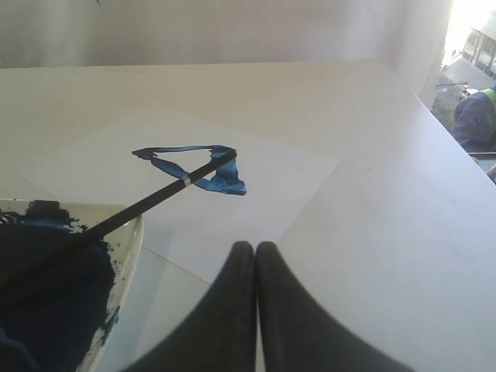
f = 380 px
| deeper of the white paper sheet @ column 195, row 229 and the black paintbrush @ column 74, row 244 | the white paper sheet |
